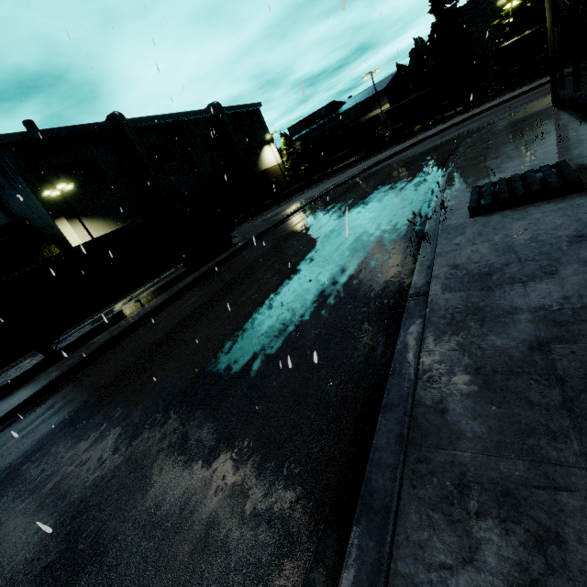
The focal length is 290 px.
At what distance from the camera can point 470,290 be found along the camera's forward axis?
453cm

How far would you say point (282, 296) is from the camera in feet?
27.6

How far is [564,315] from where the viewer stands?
338cm

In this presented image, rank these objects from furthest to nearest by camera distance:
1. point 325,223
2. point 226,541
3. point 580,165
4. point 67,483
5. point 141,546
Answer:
1. point 325,223
2. point 580,165
3. point 67,483
4. point 141,546
5. point 226,541

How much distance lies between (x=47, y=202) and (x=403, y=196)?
106ft

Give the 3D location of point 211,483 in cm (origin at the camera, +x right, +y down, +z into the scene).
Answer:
(-105, 242, 374)

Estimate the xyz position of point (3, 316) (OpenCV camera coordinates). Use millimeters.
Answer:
(-10671, 860, 10789)

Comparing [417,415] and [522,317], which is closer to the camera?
[417,415]

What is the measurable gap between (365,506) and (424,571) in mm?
566

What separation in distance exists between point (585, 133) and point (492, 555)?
12191mm

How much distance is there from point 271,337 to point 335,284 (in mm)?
2228

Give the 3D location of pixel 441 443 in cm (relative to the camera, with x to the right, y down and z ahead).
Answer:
(136, 138, 270)

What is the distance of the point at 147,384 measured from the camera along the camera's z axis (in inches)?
280

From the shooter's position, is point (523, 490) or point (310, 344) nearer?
point (523, 490)

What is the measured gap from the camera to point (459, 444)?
2.63 meters

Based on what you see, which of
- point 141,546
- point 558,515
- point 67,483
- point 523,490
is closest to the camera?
point 558,515

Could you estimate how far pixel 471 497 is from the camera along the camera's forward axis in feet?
7.39

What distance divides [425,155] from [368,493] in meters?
23.0

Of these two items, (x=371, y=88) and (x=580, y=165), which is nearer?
(x=580, y=165)

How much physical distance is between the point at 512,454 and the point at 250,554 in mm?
2532

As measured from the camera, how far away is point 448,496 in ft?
7.63

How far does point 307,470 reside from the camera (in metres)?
3.34

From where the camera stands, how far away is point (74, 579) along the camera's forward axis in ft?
11.1
